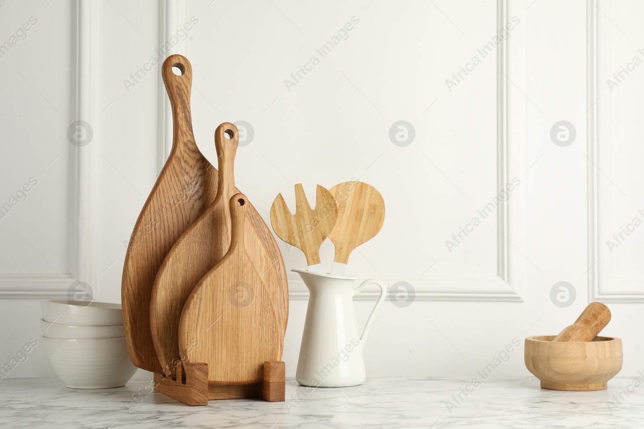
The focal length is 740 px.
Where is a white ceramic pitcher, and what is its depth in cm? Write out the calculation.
Position in the image: (333, 332)
Opposite edges: (329, 386), (337, 276)
Size in pixels = sqrt((337 - 329)^2 + (386 - 276)^2) = 110 px
Real size: about 16.0 cm
Distance = focal length * real size / size in pixels = 740 * 16.0 / 110 = 107.6 cm
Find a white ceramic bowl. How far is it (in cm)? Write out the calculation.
Position in the image: (89, 362)
Opposite edges: (45, 355), (136, 369)
Size in pixels = sqrt((136 - 45)^2 + (369 - 355)^2) = 92 px
Real size: about 12.8 cm
Distance = focal length * real size / size in pixels = 740 * 12.8 / 92 = 103.0 cm
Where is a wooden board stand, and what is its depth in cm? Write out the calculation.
Position in the image: (205, 392)
Opposite edges: (154, 385), (285, 384)
Size in pixels = sqrt((285 - 154)^2 + (385 - 384)^2) = 131 px
Real size: about 17.2 cm
Distance = focal length * real size / size in pixels = 740 * 17.2 / 131 = 97.2 cm
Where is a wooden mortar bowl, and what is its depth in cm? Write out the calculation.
Position in the image: (573, 362)
Opposite edges: (525, 361), (621, 363)
Size in pixels = sqrt((621 - 525)^2 + (363 - 361)^2) = 96 px
Real size: about 13.4 cm
Distance = focal length * real size / size in pixels = 740 * 13.4 / 96 = 103.3 cm
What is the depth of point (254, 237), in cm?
102.2
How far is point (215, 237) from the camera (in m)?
1.003
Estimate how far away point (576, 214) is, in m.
1.231
